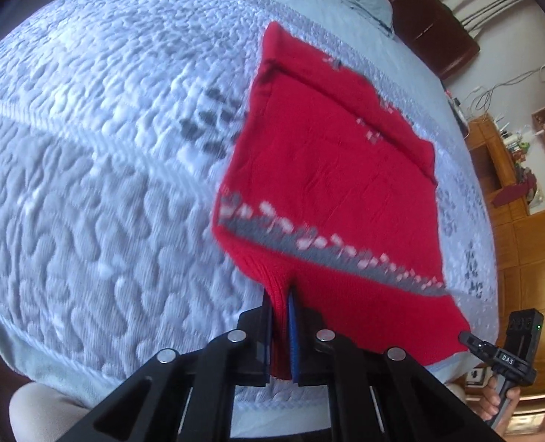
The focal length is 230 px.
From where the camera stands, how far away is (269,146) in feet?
0.704

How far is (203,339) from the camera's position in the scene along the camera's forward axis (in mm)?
134

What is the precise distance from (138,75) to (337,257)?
10.59 inches

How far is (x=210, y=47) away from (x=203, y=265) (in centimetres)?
28.0

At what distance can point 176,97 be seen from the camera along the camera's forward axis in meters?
0.181

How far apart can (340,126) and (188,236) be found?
26.1cm

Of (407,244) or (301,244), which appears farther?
(407,244)

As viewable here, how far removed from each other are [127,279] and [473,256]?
2.413ft

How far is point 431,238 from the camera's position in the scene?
34.3 cm

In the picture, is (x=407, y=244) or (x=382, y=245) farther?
(x=407, y=244)

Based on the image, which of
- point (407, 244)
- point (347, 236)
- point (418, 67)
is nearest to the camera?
point (347, 236)

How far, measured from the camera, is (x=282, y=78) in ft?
0.902

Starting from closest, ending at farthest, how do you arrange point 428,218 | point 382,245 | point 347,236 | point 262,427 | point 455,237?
1. point 262,427
2. point 347,236
3. point 382,245
4. point 428,218
5. point 455,237

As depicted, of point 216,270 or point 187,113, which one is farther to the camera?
point 187,113

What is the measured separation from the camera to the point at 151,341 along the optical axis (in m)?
0.117

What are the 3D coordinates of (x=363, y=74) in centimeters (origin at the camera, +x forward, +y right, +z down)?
(43.6, 21.3, -35.4)

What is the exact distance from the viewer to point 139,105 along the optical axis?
157 millimetres

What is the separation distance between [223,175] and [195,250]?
6.7 centimetres

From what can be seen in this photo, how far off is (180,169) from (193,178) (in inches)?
0.49

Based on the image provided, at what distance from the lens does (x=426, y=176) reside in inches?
16.70

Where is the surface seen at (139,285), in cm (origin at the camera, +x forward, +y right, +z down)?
(12.4, -8.5, 4.0)

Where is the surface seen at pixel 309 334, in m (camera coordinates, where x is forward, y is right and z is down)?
(0.079, 0.014, 0.043)

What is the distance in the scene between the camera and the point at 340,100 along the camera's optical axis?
33.1 centimetres
